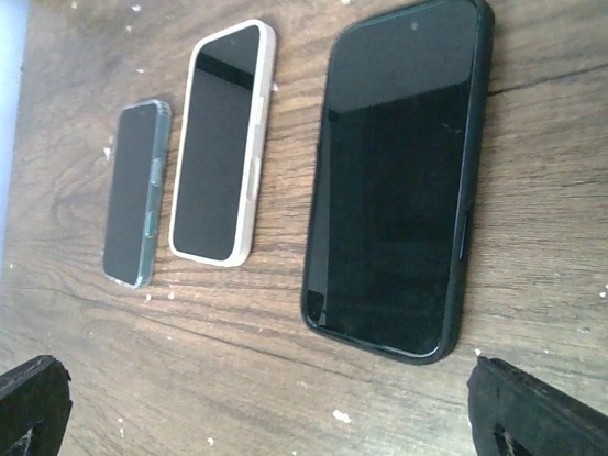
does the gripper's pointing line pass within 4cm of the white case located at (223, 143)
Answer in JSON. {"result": true}
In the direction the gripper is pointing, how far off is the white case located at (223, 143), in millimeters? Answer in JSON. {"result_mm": 195}
